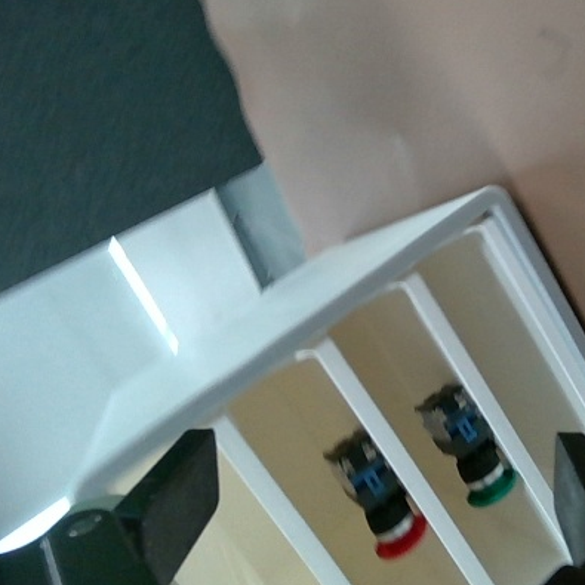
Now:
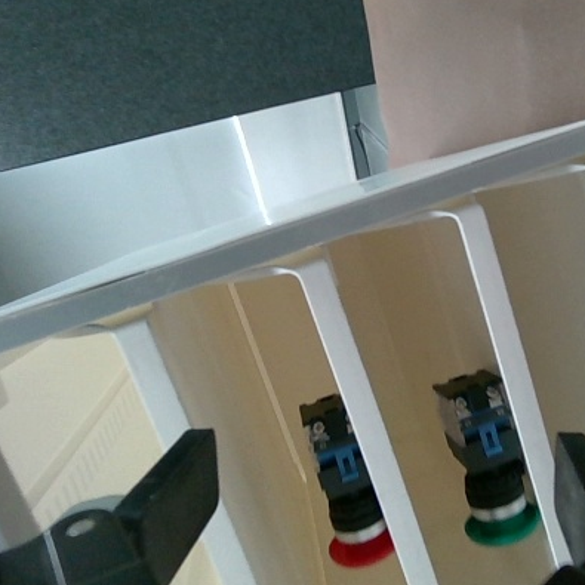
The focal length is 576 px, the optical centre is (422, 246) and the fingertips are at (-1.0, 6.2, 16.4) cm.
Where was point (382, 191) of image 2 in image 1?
[355, 283]
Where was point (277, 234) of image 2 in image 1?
[300, 328]
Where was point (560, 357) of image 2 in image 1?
[497, 361]
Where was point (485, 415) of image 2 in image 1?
[458, 414]
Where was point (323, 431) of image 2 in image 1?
[350, 465]
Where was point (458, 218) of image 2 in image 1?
[406, 285]
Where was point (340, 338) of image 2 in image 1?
[355, 389]
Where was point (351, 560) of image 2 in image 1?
[394, 553]
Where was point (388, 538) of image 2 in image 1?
[421, 524]
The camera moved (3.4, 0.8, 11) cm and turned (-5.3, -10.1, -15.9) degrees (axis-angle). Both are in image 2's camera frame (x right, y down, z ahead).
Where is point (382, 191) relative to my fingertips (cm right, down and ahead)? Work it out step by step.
Same point in image 1: (355, 283)
Lens distortion: small
Without the rotation = (355, 283) rotated by (5.3, 10.1, 15.9) degrees = (455, 224)
Shift in x = 455 − 382 = 73 px
Pixels from centre = 455 − 422 = 33 px
Depth = (focal length × move right − pixels from centre × move ahead) / shift = (576 × 3.4 − 33 × 11) / 73 = (1958.4 − 363) / 73 = 1595.4 / 73 = 21.9 cm
Right of the camera = (x − centre x) × depth / focal length = (382 − 422) × 21.9 / 576 = -1.5 cm
Down from the camera = (y − centre y) × depth / focal length = (191 − 246) × 21.9 / 576 = -2.1 cm
Offset = (right, down, depth) − fingertips = (-1.5, -2.1, 21.9) − (-1.0, 6.2, 16.4) = (-0.5, -8.3, 5.5) cm
Between the fingers? no
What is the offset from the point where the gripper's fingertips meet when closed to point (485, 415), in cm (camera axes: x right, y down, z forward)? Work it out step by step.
Same point in image 1: (458, 414)
Lens distortion: small
Without the rotation = (458, 414) rotated by (5.3, 10.1, 15.9) degrees = (518, 378)
Shift in y = 378 − 415 = -37 px
Pixels from centre = 378 − 246 = 132 px
Depth = (focal length × move down − pixels from centre × move ahead) / shift = (576 × 0.8 − 132 × 11) / (-37) = (460.8 − 1452) / (-37) = -991.2 / (-37) = 26.8 cm
Right of the camera = (x − centre x) × depth / focal length = (485 − 422) × 26.8 / 576 = 2.9 cm
Down from the camera = (y − centre y) × depth / focal length = (415 − 246) × 26.8 / 576 = 7.9 cm
Offset = (right, down, depth) − fingertips = (2.9, 7.9, 26.8) − (-1.0, 6.2, 16.4) = (3.9, 1.7, 10.4) cm
Between the fingers? no
